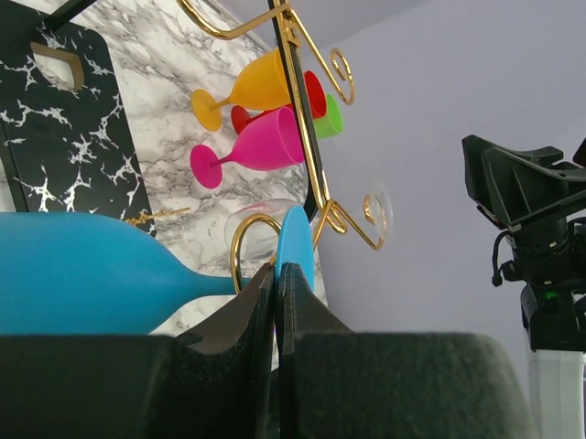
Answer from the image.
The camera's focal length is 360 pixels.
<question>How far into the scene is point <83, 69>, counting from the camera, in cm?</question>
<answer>The depth is 40.2 centimetres.</answer>
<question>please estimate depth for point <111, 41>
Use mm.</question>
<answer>Maybe 468 millimetres.</answer>
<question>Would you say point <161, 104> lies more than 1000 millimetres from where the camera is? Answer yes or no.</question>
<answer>No</answer>
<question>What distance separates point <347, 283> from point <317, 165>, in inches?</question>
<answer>They're about 27.2 inches apart.</answer>
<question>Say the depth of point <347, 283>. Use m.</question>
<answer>Estimated at 0.922 metres.</answer>
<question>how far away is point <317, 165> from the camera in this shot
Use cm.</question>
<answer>The depth is 27.0 centimetres.</answer>
